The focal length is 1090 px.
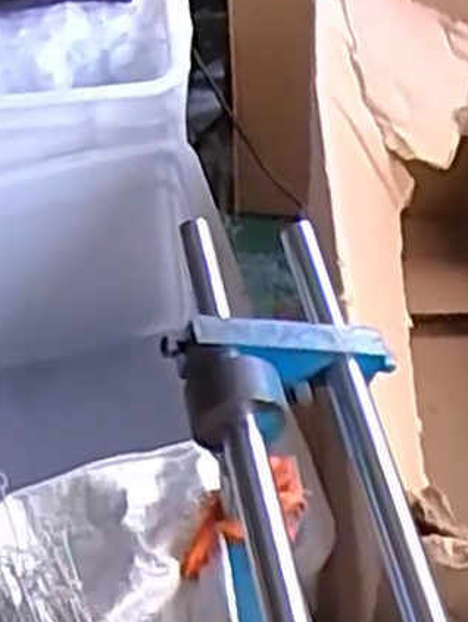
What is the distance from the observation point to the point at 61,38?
0.958 meters

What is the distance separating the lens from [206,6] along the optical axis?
166.1 cm

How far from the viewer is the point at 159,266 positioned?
1.023 metres

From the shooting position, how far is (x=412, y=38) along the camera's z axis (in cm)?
89.2

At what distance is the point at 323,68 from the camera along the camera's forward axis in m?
0.810

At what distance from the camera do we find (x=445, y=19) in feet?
2.961

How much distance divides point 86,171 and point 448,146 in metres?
0.298

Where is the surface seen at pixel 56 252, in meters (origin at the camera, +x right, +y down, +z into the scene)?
(-0.163, -0.054, 0.997)

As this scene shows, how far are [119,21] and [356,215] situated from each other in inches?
14.12

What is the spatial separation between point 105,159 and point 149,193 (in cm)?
5.6

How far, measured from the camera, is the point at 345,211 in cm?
71.3

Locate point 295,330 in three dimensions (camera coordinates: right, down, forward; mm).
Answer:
(25, 8, 459)

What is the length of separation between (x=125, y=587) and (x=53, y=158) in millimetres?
502

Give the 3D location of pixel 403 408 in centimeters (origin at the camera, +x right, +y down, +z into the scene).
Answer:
(11.1, 6.3, 74.2)

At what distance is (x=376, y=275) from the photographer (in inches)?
28.98

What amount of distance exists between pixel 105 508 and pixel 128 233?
47.6 cm

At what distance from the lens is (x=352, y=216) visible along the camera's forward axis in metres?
0.729

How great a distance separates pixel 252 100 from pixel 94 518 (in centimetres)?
92.6
